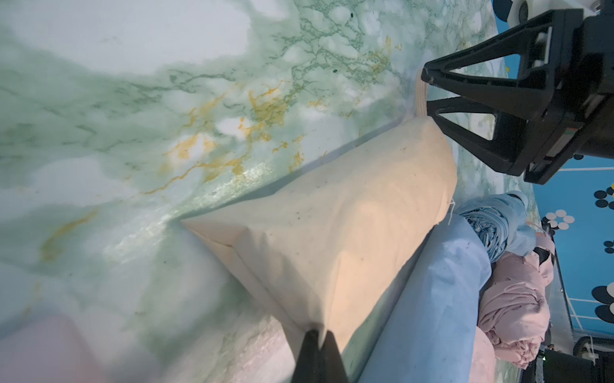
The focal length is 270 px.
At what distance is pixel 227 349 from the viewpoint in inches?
4.46

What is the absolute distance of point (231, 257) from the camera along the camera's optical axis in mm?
106

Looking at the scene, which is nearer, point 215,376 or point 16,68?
point 16,68

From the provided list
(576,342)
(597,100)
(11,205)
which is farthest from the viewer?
(576,342)

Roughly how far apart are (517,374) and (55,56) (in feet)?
1.745

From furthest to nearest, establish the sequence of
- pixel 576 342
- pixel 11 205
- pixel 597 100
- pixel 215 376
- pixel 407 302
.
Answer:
pixel 576 342
pixel 407 302
pixel 597 100
pixel 215 376
pixel 11 205

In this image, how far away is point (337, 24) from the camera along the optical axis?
7.21 inches

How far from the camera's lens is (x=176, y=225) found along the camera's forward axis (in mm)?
106

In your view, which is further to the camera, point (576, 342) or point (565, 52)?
point (576, 342)

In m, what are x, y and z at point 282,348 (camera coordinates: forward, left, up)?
(0.130, 0.012, -0.072)

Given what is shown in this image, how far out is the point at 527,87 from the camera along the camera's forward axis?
154 mm

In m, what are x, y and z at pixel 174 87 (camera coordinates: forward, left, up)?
(0.111, 0.054, 0.040)

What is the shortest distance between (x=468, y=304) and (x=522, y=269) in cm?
16.8

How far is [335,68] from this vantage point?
176 millimetres

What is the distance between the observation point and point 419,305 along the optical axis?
0.177m

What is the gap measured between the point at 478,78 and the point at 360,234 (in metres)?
0.136

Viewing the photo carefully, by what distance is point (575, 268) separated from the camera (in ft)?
1.927

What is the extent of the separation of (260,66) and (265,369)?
139mm

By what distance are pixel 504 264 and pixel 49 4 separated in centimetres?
41.7

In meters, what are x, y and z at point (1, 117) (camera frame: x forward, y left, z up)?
(0.080, 0.089, 0.020)

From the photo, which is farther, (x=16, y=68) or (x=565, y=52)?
(x=565, y=52)

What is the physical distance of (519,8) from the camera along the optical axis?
218 mm
